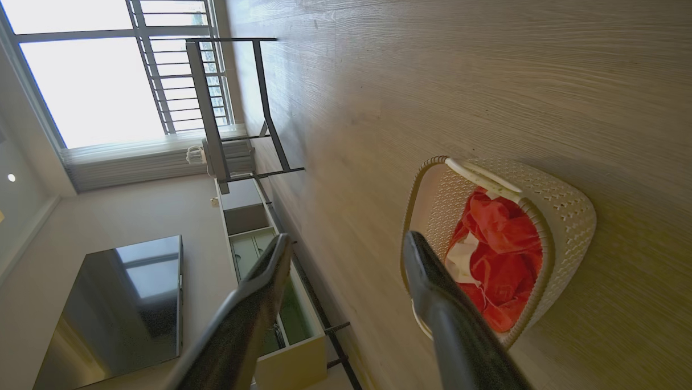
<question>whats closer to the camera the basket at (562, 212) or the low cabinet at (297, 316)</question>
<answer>basket</answer>
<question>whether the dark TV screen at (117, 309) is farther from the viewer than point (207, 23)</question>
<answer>No</answer>
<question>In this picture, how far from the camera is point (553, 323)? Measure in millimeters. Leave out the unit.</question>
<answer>436</answer>
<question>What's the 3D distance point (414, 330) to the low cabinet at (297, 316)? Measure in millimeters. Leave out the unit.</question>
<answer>1006</answer>
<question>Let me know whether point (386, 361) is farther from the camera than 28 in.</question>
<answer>Yes</answer>
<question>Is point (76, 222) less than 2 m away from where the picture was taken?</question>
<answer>No</answer>
